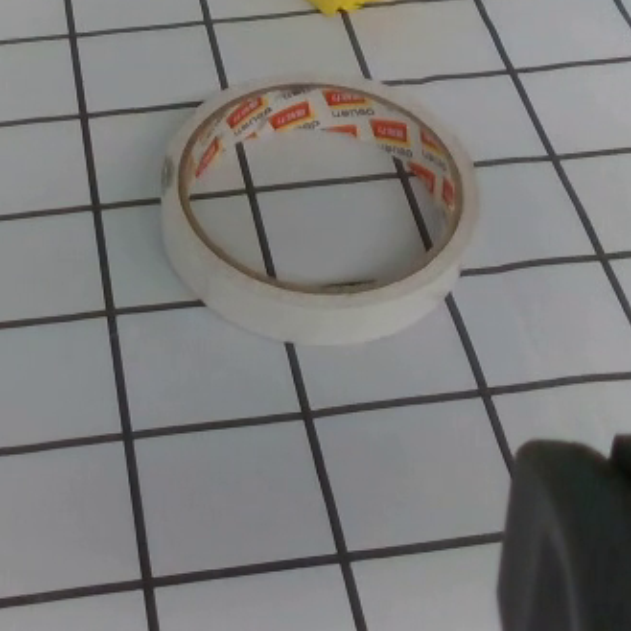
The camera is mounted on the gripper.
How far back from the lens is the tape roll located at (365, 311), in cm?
~33.0 centimetres

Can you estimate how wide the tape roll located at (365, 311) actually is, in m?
~0.094 metres

